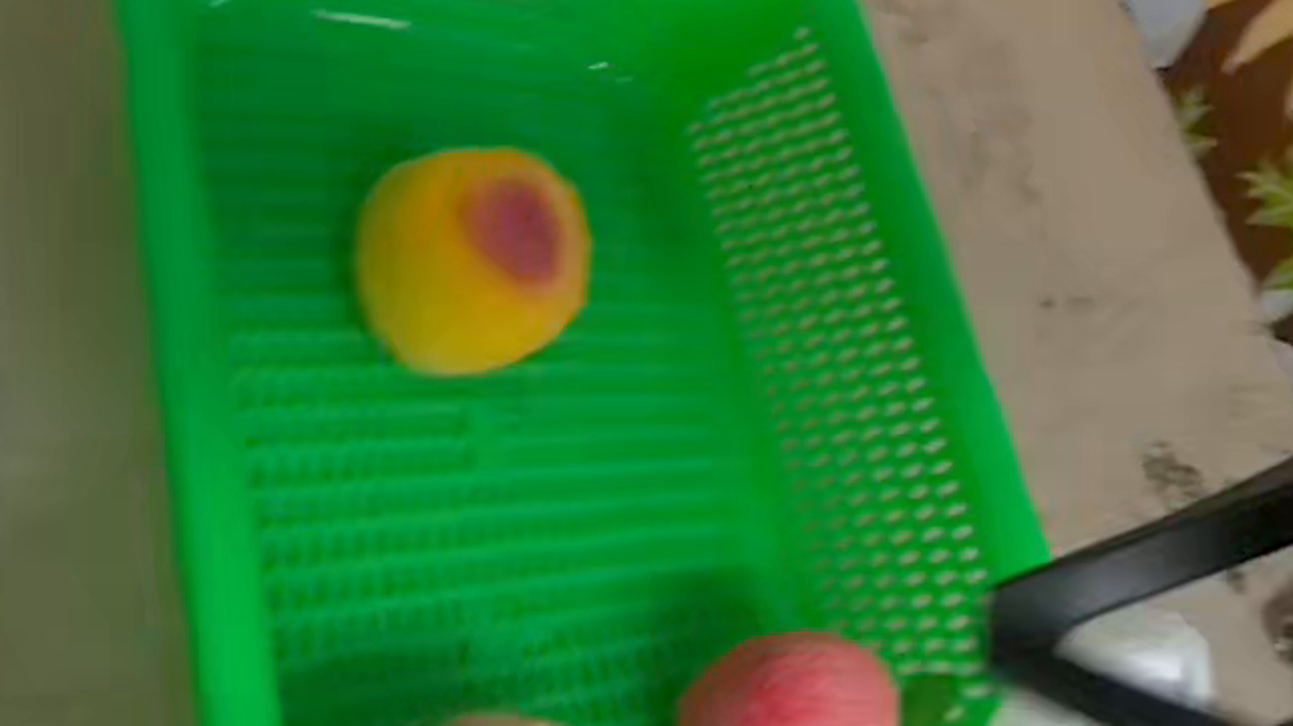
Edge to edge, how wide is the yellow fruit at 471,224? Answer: It's about 6.9 centimeters across.
